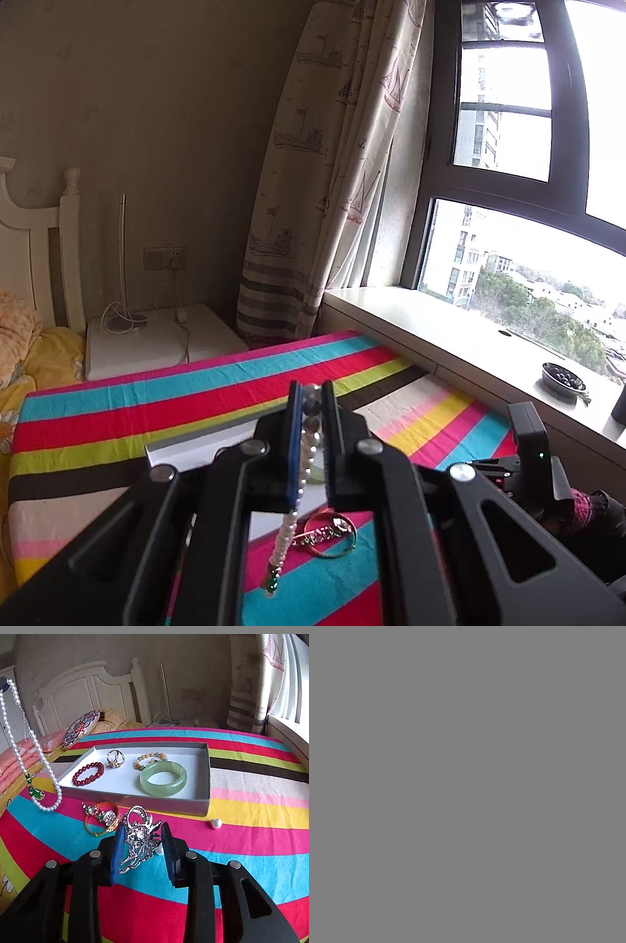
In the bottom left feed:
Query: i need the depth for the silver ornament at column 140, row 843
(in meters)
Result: Around 0.11 m
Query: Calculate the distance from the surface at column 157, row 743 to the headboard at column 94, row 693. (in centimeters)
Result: Around 116 cm
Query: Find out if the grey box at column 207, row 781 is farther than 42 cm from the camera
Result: No
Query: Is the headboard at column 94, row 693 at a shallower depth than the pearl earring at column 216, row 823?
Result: No
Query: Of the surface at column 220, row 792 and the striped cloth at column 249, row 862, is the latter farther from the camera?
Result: No
